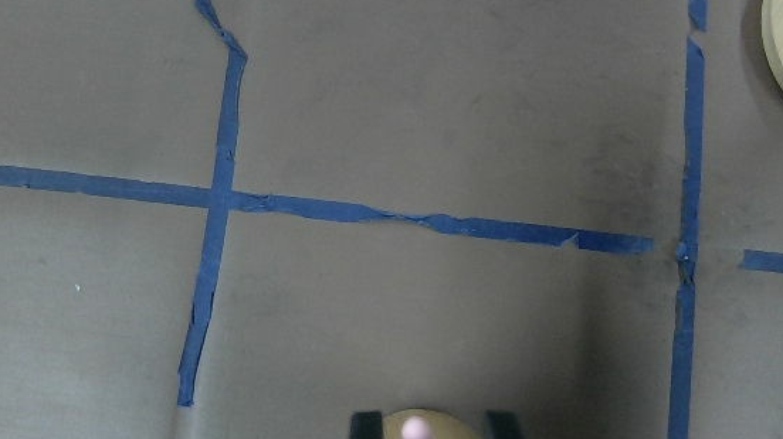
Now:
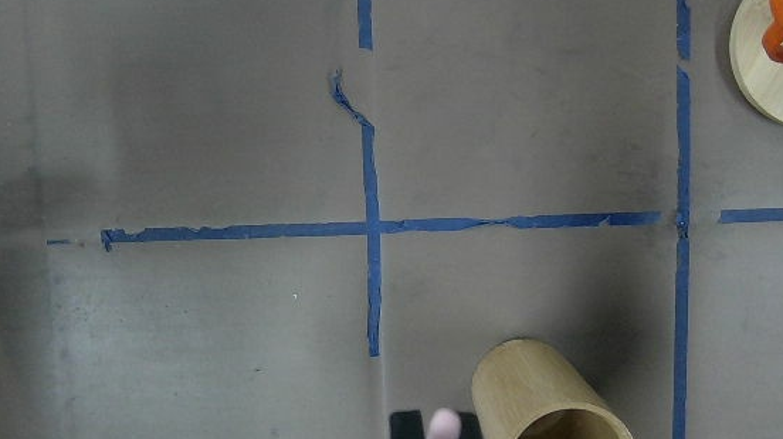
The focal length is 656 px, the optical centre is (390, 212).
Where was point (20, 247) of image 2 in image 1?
out of view
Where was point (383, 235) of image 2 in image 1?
[234, 213]
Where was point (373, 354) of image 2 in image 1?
[184, 402]
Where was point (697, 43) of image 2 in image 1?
[716, 10]
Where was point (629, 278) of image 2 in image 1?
[601, 334]
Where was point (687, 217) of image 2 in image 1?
[694, 252]
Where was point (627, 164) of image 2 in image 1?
[610, 162]
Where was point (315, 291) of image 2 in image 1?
[111, 284]
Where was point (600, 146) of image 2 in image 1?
[572, 130]
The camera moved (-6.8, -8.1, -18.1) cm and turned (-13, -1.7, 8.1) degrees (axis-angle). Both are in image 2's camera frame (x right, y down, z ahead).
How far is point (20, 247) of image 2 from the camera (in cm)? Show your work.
Same point in image 1: out of view, so can't triangulate
Depth ≈ 50.3 cm
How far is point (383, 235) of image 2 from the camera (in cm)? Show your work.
Same point in image 1: (234, 213)
Lens distortion: small
Without the rotation = (234, 213) rotated by (13, 1.7, -8.1) degrees = (242, 84)
Shift in y = 84 − 235 = -151 px
Pixels from centre = 84 − 212 = -128 px
Depth = (focal length × move down − pixels from centre × move ahead) ÷ shift = (656 × (-8.1) − (-128) × (-18.1)) ÷ (-151) = (-5313.6 − 2316.8) ÷ (-151) = -7630.4 ÷ (-151) = 50.5 cm
